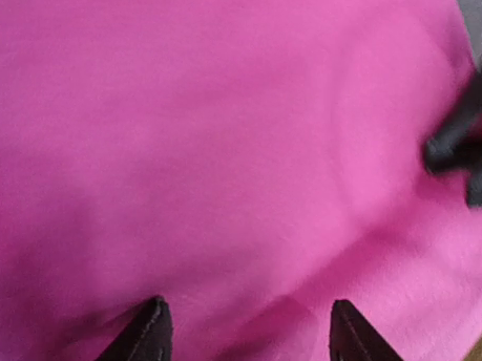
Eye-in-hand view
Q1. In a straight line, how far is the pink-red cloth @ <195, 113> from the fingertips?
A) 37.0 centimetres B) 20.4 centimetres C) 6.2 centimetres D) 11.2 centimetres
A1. C

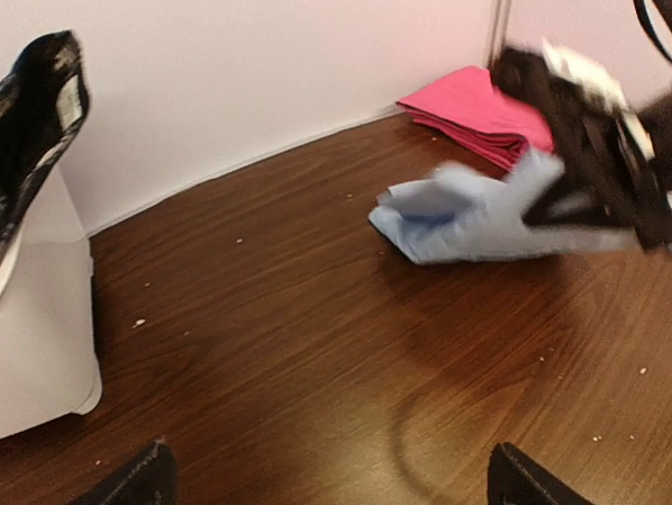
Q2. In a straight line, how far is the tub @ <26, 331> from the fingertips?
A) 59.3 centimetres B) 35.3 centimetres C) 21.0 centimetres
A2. C

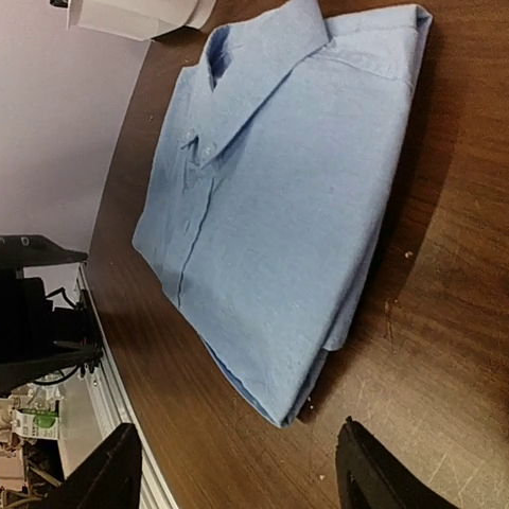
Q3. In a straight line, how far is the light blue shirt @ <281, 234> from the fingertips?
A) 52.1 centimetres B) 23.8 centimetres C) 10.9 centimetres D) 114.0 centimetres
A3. C

